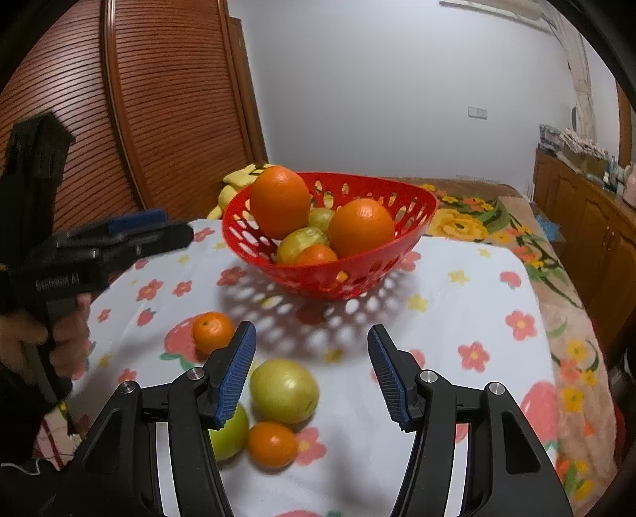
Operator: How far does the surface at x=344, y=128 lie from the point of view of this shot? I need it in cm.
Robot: 185.3 cm
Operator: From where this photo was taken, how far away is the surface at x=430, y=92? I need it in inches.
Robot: 54.6 in
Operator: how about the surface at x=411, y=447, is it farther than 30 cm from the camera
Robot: no
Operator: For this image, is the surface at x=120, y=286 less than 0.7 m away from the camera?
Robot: yes
